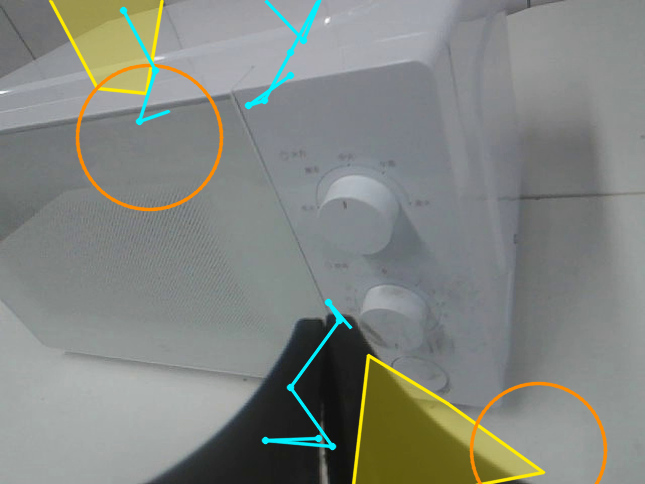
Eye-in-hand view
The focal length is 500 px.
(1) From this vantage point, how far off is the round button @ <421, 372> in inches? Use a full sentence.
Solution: From the lens, the round button @ <421, 372> is about 12.6 in away.
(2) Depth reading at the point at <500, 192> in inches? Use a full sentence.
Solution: From the lens, the point at <500, 192> is about 13.6 in away.
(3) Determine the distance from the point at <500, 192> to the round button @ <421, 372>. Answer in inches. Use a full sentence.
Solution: The real-world distance between the point at <500, 192> and the round button @ <421, 372> is approximately 5.2 in.
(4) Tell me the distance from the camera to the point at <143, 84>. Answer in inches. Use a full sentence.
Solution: In camera coordinates, the point at <143, 84> has a depth of 11.3 in.
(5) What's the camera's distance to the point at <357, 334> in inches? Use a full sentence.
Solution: The depth of the point at <357, 334> is 4.1 in.
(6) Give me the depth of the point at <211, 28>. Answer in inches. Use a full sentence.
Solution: In this image, the depth of the point at <211, 28> is roughly 14.4 in.
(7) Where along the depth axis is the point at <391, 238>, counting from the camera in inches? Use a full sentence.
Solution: Judging by eye, the point at <391, 238> is 9.3 in from the camera.
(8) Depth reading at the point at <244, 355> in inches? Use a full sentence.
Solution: The point at <244, 355> lies at roughly 15.1 in from the camera.
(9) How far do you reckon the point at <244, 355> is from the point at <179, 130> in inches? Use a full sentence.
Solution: The distance from the point at <244, 355> to the point at <179, 130> is 7.7 in.
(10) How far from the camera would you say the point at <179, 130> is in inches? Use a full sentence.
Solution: The image puts the point at <179, 130> at a depth of 10.1 in.
